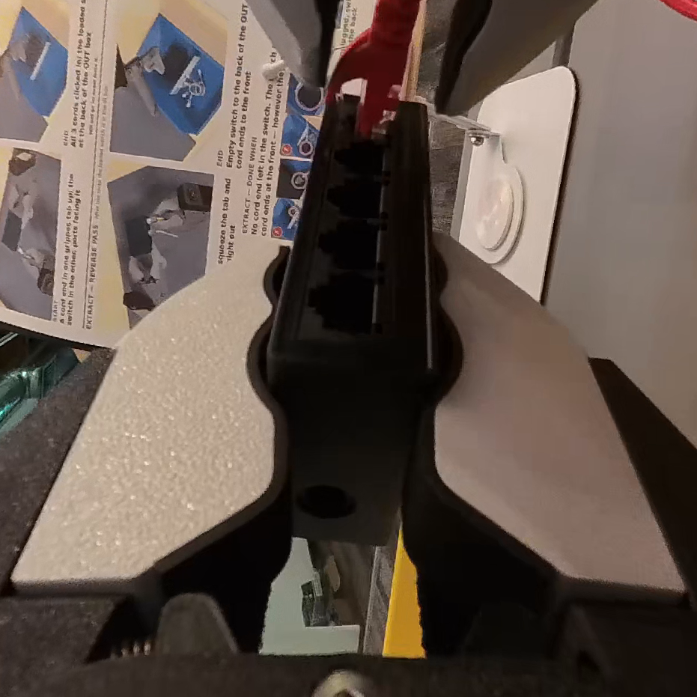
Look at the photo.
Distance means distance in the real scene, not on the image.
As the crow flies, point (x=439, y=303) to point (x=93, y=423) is 2.3 in.
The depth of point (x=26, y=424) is 3.2 in.
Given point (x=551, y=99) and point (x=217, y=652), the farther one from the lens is point (x=551, y=99).
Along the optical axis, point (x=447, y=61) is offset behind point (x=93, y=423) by 1.1 in.
